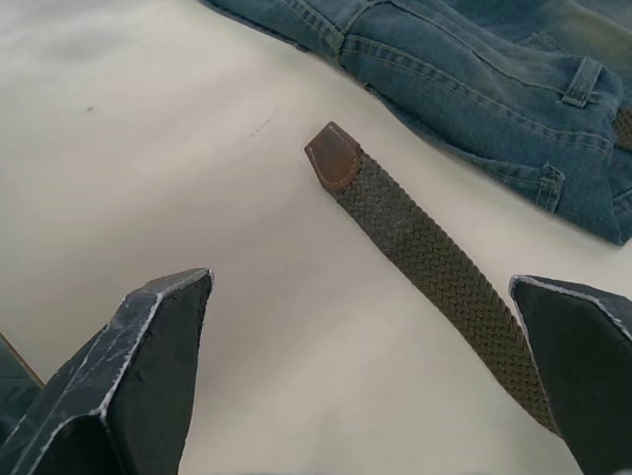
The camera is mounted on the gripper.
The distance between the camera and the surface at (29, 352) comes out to 8.2 inches.
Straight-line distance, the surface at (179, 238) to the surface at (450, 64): 7.7 inches.
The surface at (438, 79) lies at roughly 11.2 inches from the camera.
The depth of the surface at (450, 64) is 11.3 inches.
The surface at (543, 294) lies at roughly 3.6 inches from the camera.
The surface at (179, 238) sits 9.5 inches from the camera.
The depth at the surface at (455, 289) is 8.7 inches.
